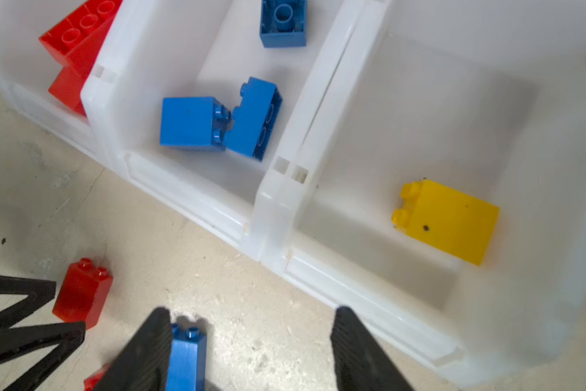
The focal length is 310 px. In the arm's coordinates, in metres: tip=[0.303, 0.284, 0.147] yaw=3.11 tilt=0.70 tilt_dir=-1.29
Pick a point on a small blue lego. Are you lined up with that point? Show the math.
Small blue lego: pixel (255, 114)
Going straight down, the gripper lands at: (289, 274)
Gap right in the image: about -0.020 m
Gap up in the image: about 0.091 m
Image right, in the arm's axes = (cos(yaw), sin(yaw)) = (cos(3.11), sin(3.11)) = (-1.000, 0.032)
Image up, in the arm's axes = (-sin(yaw), cos(yaw)) = (-0.032, -1.000)
Move = gap right * image right + gap up * image up = -0.020 * (-1.000, 0.032) + 0.091 * (-0.032, -1.000) = (0.017, -0.092) m
Goal = tip + move = (0.303, 0.284) + (0.017, -0.092) = (0.320, 0.192) m
Distance to move = sqrt(0.017^2 + (-0.092)^2) = 0.094 m
Lined up (within 0.02 m)? 0.094 >= 0.02, so no
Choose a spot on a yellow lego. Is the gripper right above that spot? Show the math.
Yellow lego: pixel (444, 217)
Going straight down, the gripper lands at: (289, 274)
Gap right in the image: about 0.085 m
Gap up in the image: about 0.030 m
Image right, in the arm's axes = (cos(yaw), sin(yaw)) = (cos(3.11), sin(3.11)) = (-1.000, 0.032)
Image up, in the arm's axes = (-sin(yaw), cos(yaw)) = (-0.032, -1.000)
Move = gap right * image right + gap up * image up = 0.085 * (-1.000, 0.032) + 0.030 * (-0.032, -1.000) = (-0.086, -0.027) m
Goal = tip + move = (0.303, 0.284) + (-0.086, -0.027) = (0.217, 0.257) m
Distance to move = sqrt((-0.086)^2 + (-0.027)^2) = 0.090 m
Lined up (within 0.02 m)? 0.090 >= 0.02, so no
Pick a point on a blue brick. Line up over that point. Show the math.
Blue brick: pixel (283, 10)
Going straight down, the gripper lands at: (289, 274)
Gap right in the image: about -0.001 m
Gap up in the image: about 0.165 m
Image right, in the arm's axes = (cos(yaw), sin(yaw)) = (cos(3.11), sin(3.11)) = (-1.000, 0.032)
Image up, in the arm's axes = (-sin(yaw), cos(yaw)) = (-0.032, -1.000)
Move = gap right * image right + gap up * image up = -0.001 * (-1.000, 0.032) + 0.165 * (-0.032, -1.000) = (-0.004, -0.165) m
Goal = tip + move = (0.303, 0.284) + (-0.004, -0.165) = (0.299, 0.119) m
Distance to move = sqrt((-0.004)^2 + (-0.165)^2) = 0.165 m
Lined up already (within 0.02 m)? 0.165 >= 0.02, so no
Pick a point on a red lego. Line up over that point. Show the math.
Red lego: pixel (79, 304)
Going straight down, the gripper lands at: (289, 274)
Gap right in the image: about -0.165 m
Gap up in the image: about -0.031 m
Image right, in the arm's axes = (cos(yaw), sin(yaw)) = (cos(3.11), sin(3.11)) = (-1.000, 0.032)
Image up, in the arm's axes = (-sin(yaw), cos(yaw)) = (-0.032, -1.000)
Move = gap right * image right + gap up * image up = -0.165 * (-1.000, 0.032) + (-0.031) * (-0.032, -1.000) = (0.166, 0.026) m
Goal = tip + move = (0.303, 0.284) + (0.166, 0.026) = (0.469, 0.310) m
Distance to move = sqrt(0.166^2 + 0.026^2) = 0.168 m
Lined up already (within 0.02 m)? 0.168 >= 0.02, so no
